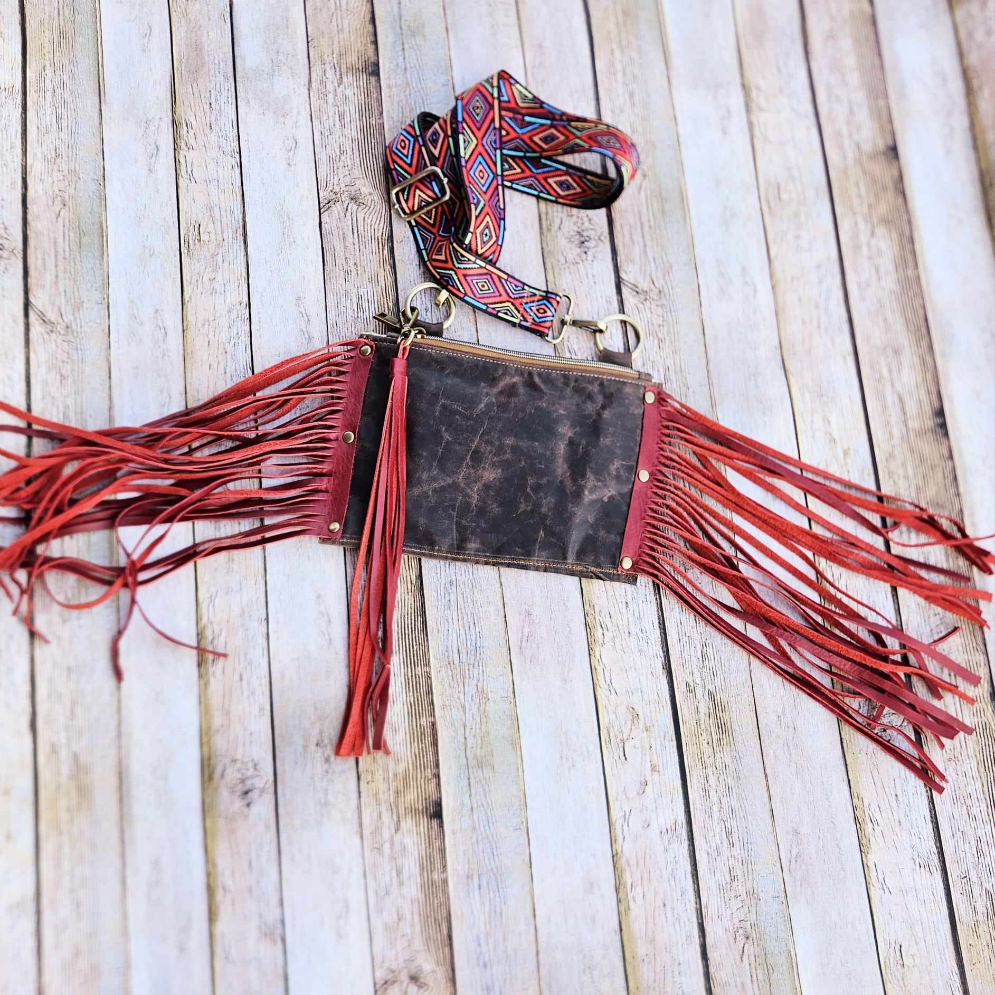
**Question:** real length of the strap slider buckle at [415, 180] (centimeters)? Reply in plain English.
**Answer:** The true length of the strap slider buckle at [415, 180], not its pixel size, is 4.8 cm.

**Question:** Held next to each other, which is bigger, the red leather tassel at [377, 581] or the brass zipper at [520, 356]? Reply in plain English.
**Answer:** For the red leather tassel at [377, 581] versus the brass zipper at [520, 356], the larger object is the red leather tassel.

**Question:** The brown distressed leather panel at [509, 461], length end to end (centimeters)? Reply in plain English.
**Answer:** The longest visible dimension of the brown distressed leather panel at [509, 461] is 20.9 cm.

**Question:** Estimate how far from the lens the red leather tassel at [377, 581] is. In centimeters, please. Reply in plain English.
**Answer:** In camera coordinates, the red leather tassel at [377, 581] has a depth of 100.4 cm.

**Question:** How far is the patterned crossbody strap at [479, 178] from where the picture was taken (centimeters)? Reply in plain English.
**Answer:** The patterned crossbody strap at [479, 178] lies at roughly 108.8 cm from the camera.

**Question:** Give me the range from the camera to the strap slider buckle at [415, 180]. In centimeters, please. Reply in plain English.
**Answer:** The distance from the camera to the strap slider buckle at [415, 180] is 107.4 cm.

